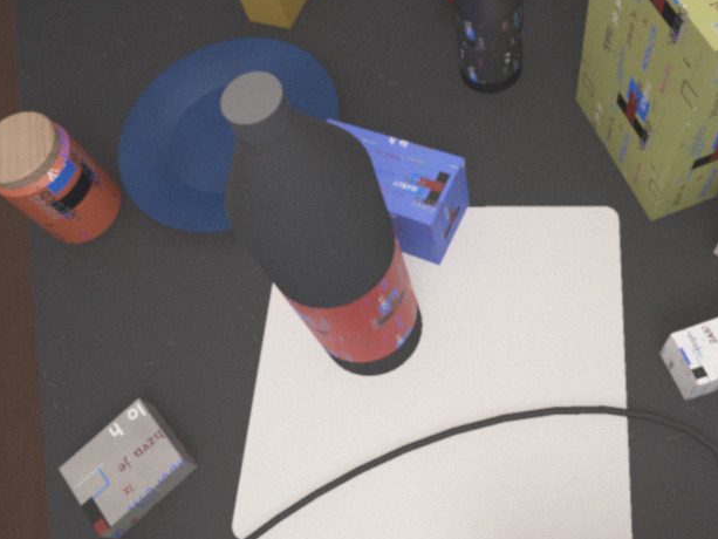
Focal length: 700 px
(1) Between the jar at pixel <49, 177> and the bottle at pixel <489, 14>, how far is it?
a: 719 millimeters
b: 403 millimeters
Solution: b
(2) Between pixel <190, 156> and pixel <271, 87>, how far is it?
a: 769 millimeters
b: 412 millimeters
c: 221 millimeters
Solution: b
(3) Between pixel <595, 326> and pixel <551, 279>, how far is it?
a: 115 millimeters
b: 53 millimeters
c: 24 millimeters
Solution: b
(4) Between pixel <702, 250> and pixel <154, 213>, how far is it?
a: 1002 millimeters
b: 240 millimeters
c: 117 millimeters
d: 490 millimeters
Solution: d
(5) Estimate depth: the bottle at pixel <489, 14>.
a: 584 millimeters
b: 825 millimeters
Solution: a
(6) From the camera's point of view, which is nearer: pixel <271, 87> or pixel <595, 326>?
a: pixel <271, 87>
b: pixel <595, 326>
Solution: a
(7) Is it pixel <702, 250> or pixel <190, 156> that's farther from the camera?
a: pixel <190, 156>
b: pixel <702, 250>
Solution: a
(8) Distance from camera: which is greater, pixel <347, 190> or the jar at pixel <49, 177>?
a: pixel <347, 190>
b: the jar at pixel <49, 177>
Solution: b
